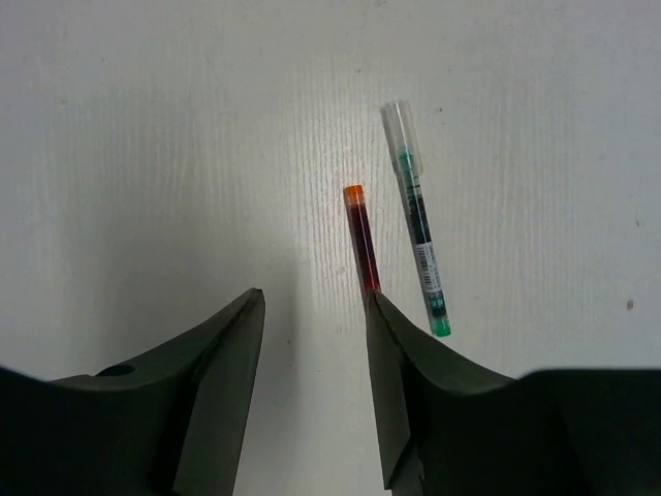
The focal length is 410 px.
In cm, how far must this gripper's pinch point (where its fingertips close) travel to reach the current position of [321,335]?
9.5

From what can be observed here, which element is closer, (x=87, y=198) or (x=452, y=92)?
(x=87, y=198)

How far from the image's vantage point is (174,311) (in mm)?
225

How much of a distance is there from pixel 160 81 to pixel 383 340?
0.193 m

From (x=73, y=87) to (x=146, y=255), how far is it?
9.5cm

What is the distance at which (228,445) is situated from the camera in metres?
0.102

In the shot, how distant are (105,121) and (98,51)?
1.43 inches

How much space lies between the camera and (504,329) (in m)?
0.259

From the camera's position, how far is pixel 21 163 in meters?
0.208

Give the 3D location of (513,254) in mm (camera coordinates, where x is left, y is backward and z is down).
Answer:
(-117, -256, 0)

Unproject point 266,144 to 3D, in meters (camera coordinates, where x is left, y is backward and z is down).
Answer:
(0.036, -0.227, -0.062)

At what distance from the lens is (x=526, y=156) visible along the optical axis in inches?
9.98

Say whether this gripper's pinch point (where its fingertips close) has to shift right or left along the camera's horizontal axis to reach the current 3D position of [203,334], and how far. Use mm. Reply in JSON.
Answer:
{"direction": "left", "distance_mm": 25}

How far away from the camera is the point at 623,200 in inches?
10.52

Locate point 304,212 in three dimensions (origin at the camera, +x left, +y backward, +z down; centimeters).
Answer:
(1.5, -23.3, -2.4)

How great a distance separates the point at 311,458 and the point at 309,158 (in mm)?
178

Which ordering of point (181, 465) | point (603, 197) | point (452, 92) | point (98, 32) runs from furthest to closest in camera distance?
point (603, 197) → point (452, 92) → point (98, 32) → point (181, 465)

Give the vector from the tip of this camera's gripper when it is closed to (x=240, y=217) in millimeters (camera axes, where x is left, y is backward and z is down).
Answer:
(45, -78, -37)

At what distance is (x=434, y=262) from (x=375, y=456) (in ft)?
0.411

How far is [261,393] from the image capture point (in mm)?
236

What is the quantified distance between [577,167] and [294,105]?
0.186 metres

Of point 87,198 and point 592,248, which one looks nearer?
point 87,198

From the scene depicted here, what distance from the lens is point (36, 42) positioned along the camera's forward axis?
0.206m

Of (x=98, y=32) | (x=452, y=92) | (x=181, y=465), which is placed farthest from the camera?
(x=452, y=92)

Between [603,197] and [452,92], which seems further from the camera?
[603,197]

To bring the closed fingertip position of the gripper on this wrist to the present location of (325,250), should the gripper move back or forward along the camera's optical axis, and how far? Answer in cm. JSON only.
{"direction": "forward", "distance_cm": 8.7}

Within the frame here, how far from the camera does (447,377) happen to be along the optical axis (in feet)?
0.239
